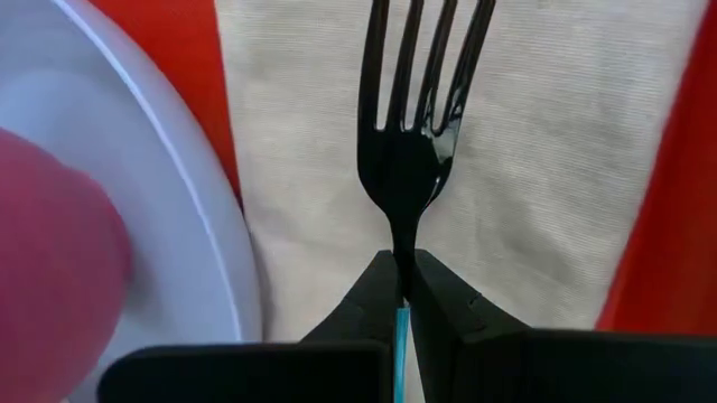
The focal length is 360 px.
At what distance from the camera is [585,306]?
9.6 cm

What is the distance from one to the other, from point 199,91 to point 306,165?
5.8 cm

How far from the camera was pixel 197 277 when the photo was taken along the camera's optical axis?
17.3 cm

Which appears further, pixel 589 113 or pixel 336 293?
pixel 336 293

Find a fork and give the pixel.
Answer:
(406,124)

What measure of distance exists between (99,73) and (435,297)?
0.171 m

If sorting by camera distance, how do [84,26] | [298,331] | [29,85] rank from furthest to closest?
1. [29,85]
2. [298,331]
3. [84,26]

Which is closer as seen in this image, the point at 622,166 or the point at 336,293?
the point at 622,166

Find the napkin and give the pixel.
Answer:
(538, 180)

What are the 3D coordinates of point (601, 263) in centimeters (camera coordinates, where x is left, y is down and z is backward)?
(-6.0, 1.5, -9.1)

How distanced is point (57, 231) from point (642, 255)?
0.187 m

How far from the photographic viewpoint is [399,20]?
0.096 m

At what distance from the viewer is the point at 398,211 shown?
9.9 cm

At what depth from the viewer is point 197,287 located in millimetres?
175

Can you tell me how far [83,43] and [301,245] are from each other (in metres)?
0.126

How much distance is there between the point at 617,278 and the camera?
9.1cm

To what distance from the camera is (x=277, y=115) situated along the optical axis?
120 mm

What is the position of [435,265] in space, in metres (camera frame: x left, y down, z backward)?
(-0.018, 0.016, -0.091)

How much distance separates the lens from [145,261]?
18.8 centimetres
